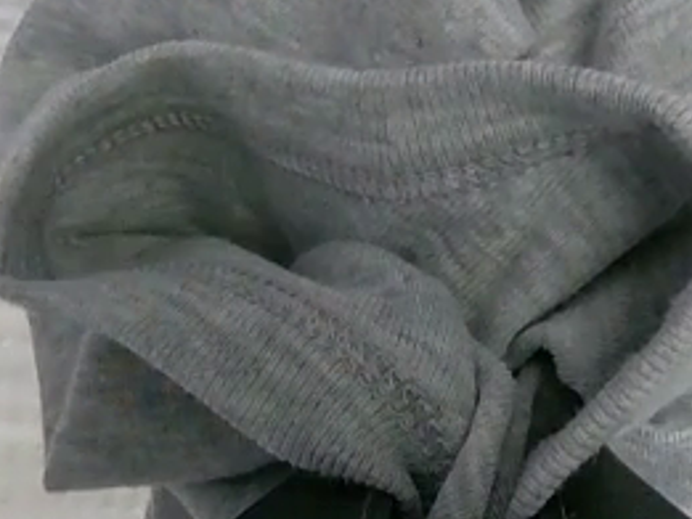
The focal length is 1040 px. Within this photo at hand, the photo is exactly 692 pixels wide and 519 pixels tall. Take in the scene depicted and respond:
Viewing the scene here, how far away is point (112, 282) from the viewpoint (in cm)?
11.7

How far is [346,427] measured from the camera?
0.10m

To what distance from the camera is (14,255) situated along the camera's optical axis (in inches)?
4.92

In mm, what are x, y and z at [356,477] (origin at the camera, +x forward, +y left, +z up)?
(97, -1, -20)

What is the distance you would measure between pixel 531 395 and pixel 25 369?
365 mm

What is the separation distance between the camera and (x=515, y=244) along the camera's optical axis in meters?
0.10

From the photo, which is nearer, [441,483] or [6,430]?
[441,483]

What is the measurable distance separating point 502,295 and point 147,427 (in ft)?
0.16

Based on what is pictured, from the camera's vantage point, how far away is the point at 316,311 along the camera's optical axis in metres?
0.10

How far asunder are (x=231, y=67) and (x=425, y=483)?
0.04 metres

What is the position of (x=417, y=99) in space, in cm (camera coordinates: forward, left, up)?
(9.9, -0.7, 1.5)

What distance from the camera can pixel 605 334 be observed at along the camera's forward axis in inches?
3.96

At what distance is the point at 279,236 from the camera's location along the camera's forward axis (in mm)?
113

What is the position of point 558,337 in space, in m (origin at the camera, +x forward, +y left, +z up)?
(0.102, -0.021, -0.008)

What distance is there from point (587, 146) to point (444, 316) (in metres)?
0.02

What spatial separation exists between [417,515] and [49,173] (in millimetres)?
56

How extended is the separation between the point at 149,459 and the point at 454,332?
2.02 inches

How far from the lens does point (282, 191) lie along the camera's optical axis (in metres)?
0.11

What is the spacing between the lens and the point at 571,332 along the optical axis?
102 mm
